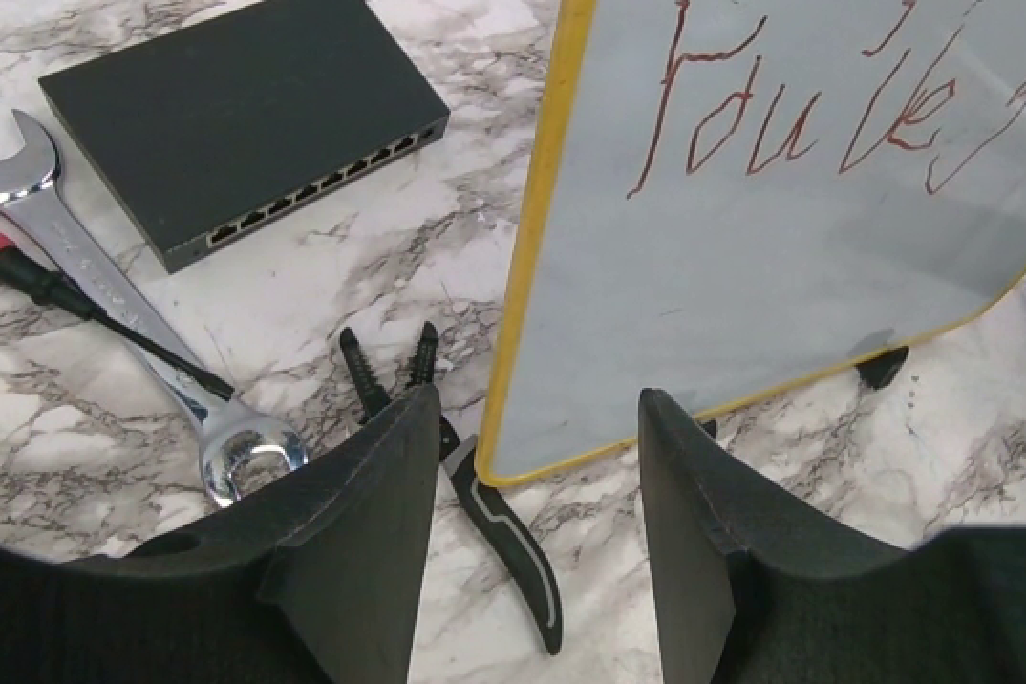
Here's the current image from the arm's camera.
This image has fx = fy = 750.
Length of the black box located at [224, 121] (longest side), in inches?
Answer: Roughly 6.2 in.
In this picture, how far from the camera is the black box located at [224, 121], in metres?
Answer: Around 0.352 m.
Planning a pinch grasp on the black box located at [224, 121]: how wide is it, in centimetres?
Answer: 10.4 cm, roughly.
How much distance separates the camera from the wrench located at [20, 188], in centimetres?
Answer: Roughly 32.6 cm.
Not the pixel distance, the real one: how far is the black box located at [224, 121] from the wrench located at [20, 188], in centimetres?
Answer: That's roughly 9.0 cm.
